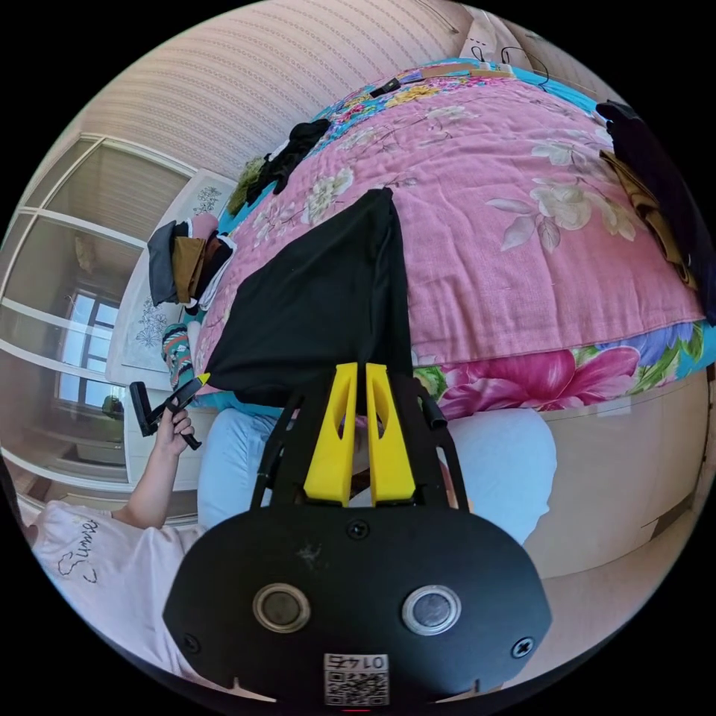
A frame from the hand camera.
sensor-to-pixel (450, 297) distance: 20 centimeters.
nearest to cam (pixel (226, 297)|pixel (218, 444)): Pixel (218, 444).
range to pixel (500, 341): 17 centimeters.
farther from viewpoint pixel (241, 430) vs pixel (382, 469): Pixel (241, 430).
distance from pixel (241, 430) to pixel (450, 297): 55 centimeters.
